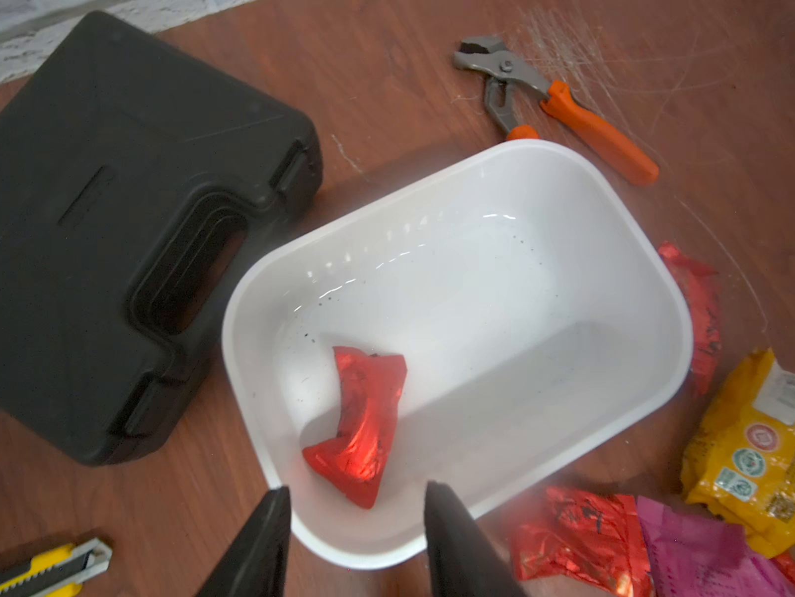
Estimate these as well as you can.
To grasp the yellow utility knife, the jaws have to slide left.
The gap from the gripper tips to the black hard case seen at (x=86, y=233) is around 22 cm.
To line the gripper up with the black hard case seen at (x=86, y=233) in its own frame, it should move 17 cm left and 3 cm up.
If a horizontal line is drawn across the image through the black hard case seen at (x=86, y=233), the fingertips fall below it.
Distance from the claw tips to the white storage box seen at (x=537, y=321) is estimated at 21 cm.
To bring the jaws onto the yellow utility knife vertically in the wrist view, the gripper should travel 14 cm down.
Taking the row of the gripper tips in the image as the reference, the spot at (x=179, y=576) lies below it.
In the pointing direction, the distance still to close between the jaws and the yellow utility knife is 5 cm.
